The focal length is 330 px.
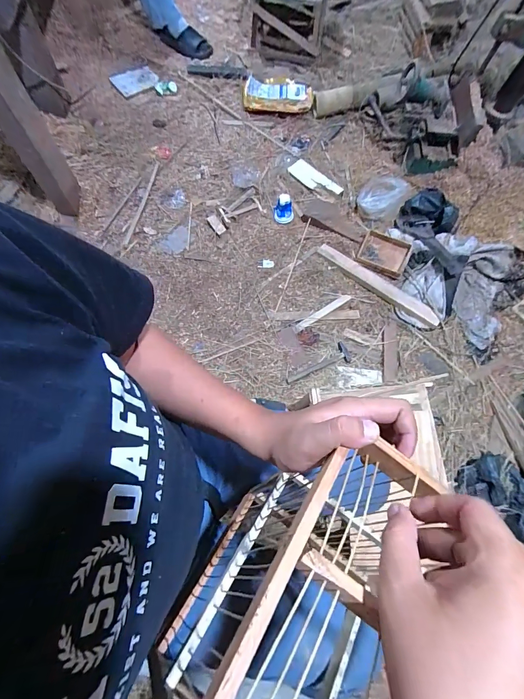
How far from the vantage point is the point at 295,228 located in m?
1.168

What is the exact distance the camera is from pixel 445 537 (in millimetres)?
213

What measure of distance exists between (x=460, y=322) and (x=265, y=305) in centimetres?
62.0

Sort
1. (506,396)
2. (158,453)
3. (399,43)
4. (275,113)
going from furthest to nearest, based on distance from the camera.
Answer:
(399,43) > (275,113) > (506,396) > (158,453)

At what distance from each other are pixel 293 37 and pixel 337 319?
1.319m

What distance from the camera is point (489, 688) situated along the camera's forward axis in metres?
0.131

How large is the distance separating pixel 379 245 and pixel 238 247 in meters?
0.483

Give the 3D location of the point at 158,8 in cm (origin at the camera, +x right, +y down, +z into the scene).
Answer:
(-39.1, -128.9, 123.4)

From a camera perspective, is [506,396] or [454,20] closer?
[506,396]

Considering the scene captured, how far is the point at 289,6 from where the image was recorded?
4.439ft

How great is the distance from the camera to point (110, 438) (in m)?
0.206

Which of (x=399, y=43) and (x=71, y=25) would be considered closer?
(x=71, y=25)

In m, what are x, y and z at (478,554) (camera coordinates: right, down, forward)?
(0.111, 0.105, 0.167)

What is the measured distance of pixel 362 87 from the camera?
1304 millimetres

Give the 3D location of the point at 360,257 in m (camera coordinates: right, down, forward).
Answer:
(0.336, -0.312, 1.113)

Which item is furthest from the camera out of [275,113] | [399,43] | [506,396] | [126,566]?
[399,43]

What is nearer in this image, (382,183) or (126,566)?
(126,566)

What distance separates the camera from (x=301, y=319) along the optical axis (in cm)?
106.8

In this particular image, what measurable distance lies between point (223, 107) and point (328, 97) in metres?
0.428

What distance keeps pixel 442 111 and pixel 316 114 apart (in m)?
0.479

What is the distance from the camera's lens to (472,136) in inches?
42.70

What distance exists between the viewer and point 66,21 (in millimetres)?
1237

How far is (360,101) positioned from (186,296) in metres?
1.073
